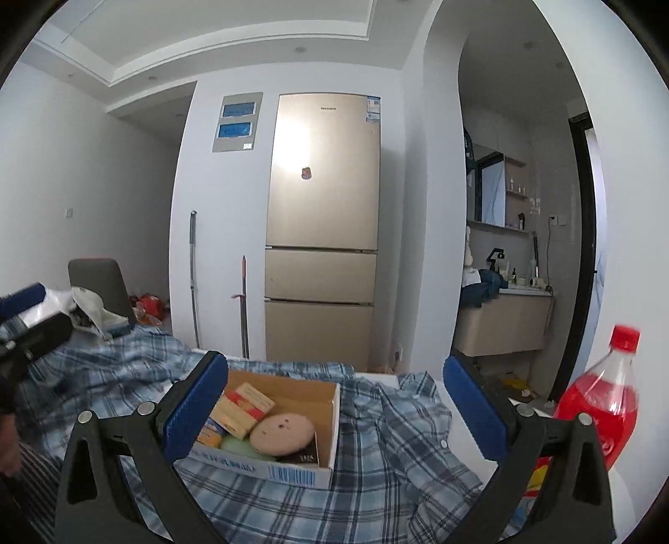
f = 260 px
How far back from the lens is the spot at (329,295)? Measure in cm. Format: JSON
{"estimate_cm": 119.5}
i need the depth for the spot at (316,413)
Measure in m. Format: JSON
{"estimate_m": 0.353}
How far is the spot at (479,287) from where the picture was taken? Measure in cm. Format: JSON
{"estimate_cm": 123.0}
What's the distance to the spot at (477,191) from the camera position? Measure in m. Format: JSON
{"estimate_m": 1.653}
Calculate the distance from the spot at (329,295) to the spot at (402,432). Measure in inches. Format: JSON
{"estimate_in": 37.1}
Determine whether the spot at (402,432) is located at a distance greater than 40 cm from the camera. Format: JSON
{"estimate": false}
